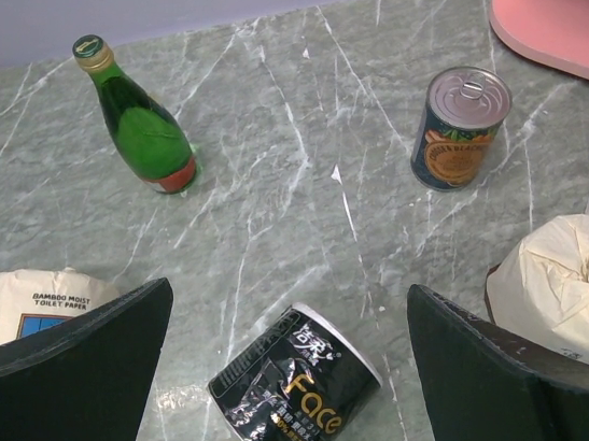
I need to know whether the green bottle is less than 0.19 meters from the hand's fingertips.
No
Current distance from fingertips to the tin can at [467, 108]?
0.305 meters
